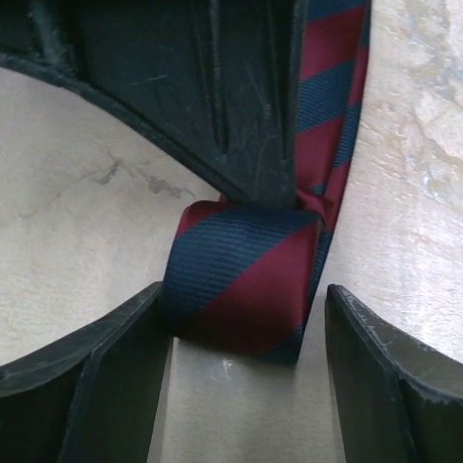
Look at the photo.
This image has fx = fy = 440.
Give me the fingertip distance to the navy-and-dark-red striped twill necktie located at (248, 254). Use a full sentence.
The distance separating the navy-and-dark-red striped twill necktie located at (248, 254) from the fingertips is 3.4 cm.
